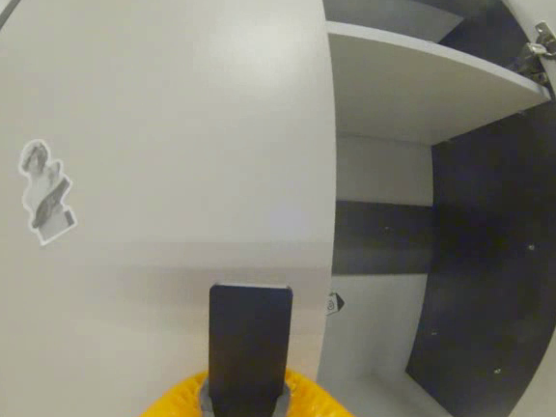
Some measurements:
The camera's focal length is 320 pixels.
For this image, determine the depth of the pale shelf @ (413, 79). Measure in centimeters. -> 25.6 cm
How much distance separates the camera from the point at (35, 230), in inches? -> 5.4 in
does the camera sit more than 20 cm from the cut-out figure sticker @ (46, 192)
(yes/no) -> No
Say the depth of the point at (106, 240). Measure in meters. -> 0.141 m
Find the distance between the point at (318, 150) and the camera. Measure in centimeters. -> 15.6 cm
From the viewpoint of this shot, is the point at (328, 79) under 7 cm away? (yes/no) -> No
